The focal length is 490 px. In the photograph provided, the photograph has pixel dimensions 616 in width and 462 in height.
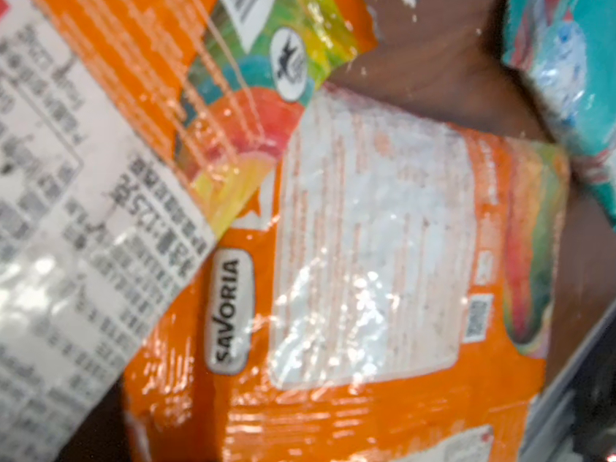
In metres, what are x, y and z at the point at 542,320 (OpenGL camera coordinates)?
(0.069, -0.025, -0.187)

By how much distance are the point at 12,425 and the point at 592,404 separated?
35.5 centimetres

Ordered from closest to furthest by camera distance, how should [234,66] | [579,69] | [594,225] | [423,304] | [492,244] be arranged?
[234,66]
[423,304]
[492,244]
[579,69]
[594,225]

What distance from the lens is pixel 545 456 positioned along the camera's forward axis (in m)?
0.308

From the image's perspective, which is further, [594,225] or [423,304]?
[594,225]

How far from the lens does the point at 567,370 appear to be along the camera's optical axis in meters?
0.321

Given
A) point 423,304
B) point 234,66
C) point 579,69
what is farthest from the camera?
point 579,69

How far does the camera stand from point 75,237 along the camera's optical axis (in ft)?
0.180

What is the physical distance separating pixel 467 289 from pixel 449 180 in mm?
28

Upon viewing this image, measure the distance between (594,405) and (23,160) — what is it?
0.368 meters

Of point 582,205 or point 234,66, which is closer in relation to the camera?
point 234,66

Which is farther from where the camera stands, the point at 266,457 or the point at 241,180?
the point at 266,457

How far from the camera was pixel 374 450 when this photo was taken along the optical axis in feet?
0.401

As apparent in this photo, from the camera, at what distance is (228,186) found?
0.076 metres

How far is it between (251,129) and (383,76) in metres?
0.077

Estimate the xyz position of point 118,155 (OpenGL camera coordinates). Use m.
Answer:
(-0.024, 0.009, -0.059)

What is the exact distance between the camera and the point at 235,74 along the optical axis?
7.4 cm

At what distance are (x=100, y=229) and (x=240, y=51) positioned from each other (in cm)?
3.4

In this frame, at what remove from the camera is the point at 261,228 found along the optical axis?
91 millimetres

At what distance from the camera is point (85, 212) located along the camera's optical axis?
0.056 metres

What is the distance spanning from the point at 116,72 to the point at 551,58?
6.81 inches

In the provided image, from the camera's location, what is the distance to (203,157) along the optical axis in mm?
71

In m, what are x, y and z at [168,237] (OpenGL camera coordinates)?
(-0.020, -0.001, -0.067)
